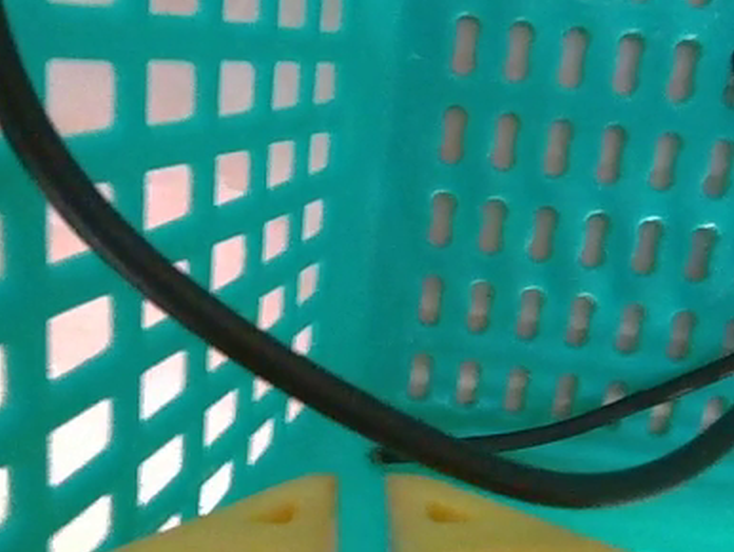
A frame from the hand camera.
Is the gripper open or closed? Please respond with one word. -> Open
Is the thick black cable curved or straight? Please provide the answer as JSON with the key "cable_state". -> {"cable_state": "curved"}
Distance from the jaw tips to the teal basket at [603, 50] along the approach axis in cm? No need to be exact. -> 8
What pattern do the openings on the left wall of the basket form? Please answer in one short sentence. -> The openings form a regular grid of four-sided holes.
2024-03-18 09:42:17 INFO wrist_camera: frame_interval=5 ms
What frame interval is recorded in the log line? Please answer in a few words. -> 5 ms
